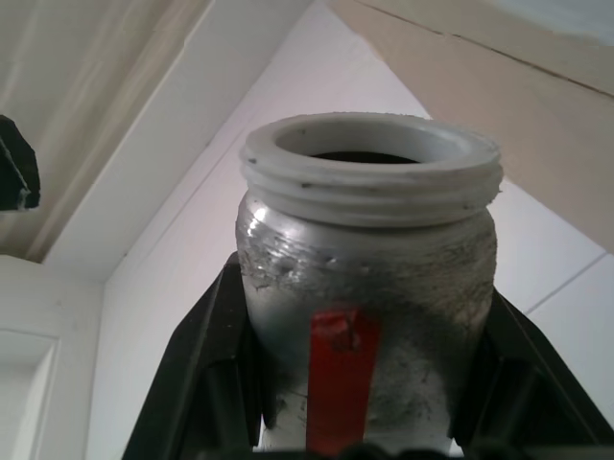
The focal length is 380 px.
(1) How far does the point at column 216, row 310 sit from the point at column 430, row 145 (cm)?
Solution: 4.8
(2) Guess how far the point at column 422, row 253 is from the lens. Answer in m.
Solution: 0.054
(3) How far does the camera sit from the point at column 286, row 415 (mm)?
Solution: 68
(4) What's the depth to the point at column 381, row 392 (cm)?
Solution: 6.1
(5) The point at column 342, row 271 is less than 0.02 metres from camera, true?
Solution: No.
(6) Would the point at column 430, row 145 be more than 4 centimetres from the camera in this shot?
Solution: Yes.
